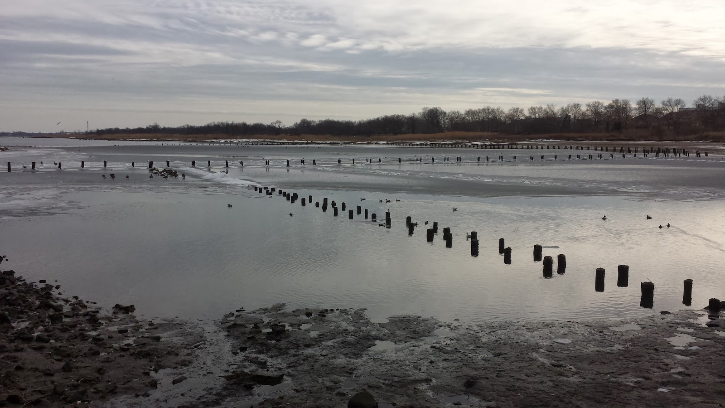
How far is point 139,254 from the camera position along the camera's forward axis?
15.1 meters

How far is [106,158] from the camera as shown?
73625 mm

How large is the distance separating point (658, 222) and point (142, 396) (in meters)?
18.2

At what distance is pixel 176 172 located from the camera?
4653 cm

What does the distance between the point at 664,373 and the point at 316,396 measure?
15.1ft

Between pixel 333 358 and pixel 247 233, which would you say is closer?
pixel 333 358

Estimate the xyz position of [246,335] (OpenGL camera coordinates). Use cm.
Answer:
(-186, -211, -899)

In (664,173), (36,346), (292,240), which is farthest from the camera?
(664,173)

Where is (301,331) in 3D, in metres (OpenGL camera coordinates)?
(-1.01, -2.09, -9.17)

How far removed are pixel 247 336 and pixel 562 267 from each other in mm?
7537

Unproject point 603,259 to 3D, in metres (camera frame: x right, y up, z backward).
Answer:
(6.15, -1.41, -14.25)

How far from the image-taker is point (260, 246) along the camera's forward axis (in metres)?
16.1

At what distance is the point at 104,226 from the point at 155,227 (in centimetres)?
179

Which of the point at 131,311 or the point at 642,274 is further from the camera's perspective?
the point at 642,274

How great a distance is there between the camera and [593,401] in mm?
6711

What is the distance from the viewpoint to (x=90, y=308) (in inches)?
404

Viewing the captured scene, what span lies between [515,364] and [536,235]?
10228 millimetres

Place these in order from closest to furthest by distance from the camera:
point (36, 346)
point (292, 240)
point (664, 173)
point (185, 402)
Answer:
point (185, 402), point (36, 346), point (292, 240), point (664, 173)

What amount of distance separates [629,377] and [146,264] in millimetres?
11011

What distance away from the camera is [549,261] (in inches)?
495

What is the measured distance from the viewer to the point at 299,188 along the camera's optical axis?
34.1 metres

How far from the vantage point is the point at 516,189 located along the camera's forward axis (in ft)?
106

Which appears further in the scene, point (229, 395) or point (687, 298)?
point (687, 298)
